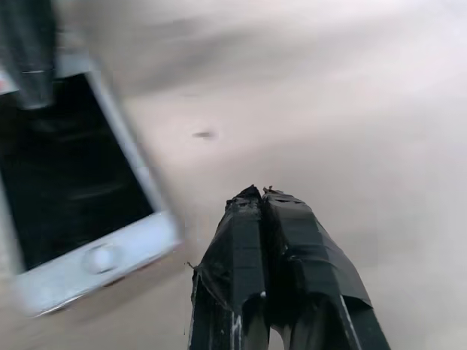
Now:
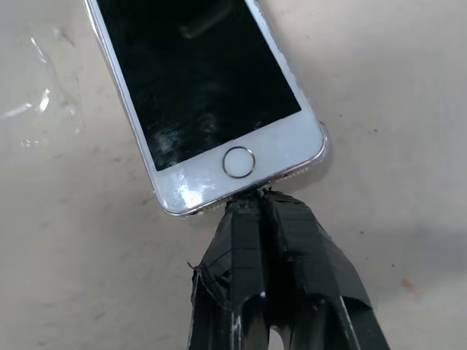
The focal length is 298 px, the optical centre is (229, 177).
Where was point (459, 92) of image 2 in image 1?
hidden
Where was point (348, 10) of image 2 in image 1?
[216, 160]
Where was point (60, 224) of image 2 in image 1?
out of view
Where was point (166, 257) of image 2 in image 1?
out of view
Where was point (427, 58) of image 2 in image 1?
hidden
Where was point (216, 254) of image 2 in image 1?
on the gripper
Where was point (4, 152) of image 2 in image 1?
out of view
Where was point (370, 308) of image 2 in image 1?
on the gripper
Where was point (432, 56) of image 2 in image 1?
hidden
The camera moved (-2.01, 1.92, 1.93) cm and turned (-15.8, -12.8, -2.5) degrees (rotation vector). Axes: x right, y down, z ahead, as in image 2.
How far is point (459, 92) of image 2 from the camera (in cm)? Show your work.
Match in image 1: hidden, so can't triangulate
Depth by eye ≈ 10.6 cm
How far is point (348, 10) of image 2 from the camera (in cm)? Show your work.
Match in image 1: (216, 160)
Lens distortion: small
Without the rotation = (216, 160) rotated by (15.8, 12.8, 2.5) degrees = (287, 74)
Disparity in y = 74 − 10 = 64 px
Pixels from centre = 74 − 177 = -103 px
Depth = (focal length × move down − pixels from centre × move ahead) ÷ disparity = (298 × 1.92 − (-103) × 1.93) ÷ 64 = (572.16 − (-198.79)) ÷ 64 = 770.95 ÷ 64 = 12.0 cm
